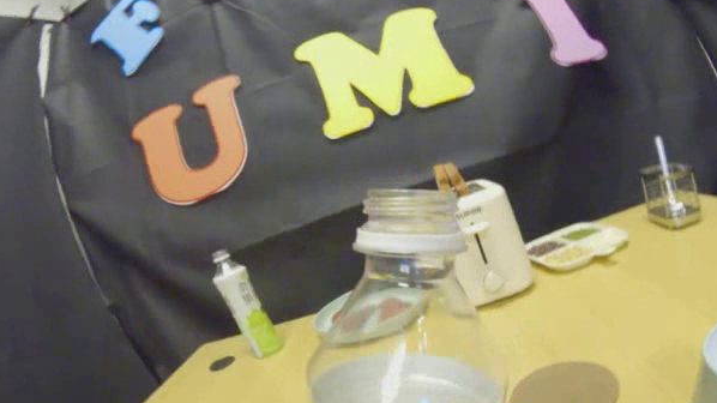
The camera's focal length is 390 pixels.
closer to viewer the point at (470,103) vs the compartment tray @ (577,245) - The compartment tray @ (577,245)
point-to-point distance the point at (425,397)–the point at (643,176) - 66.6 cm
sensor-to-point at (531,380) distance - 29.8 cm
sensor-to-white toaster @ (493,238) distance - 48.3 cm
